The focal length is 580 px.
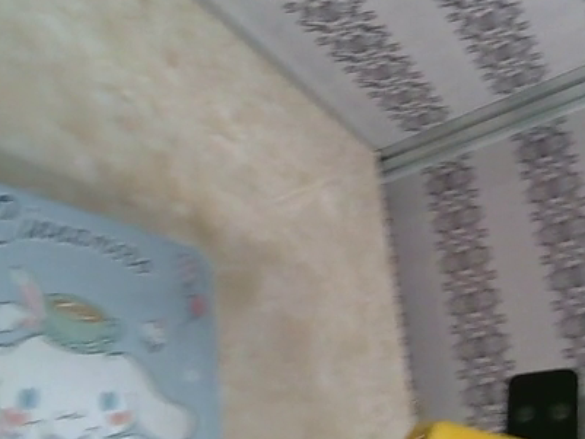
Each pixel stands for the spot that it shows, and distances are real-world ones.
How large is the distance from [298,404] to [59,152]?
0.27 m

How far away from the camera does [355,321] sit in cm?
59.7

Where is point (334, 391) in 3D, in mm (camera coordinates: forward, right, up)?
(522, 40, -161)

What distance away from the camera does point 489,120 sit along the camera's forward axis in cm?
77.5

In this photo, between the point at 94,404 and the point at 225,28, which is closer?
the point at 94,404

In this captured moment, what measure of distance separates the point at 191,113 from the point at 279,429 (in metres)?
0.26

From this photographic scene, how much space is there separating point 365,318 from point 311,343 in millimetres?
121

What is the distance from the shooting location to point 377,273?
68.1cm

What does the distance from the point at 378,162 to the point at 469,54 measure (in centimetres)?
18.5

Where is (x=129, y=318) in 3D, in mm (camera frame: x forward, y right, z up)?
(263, -73, -45)

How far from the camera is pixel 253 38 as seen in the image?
607 millimetres

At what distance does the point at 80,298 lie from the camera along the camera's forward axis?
0.25m

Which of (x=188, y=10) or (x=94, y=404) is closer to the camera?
(x=94, y=404)

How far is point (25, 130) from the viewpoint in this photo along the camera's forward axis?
1.135 feet

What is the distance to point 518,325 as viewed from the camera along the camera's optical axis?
0.68 m

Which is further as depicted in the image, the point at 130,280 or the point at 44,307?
the point at 130,280

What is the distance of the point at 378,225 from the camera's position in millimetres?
726

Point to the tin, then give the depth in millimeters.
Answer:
[37, 359], 222 millimeters
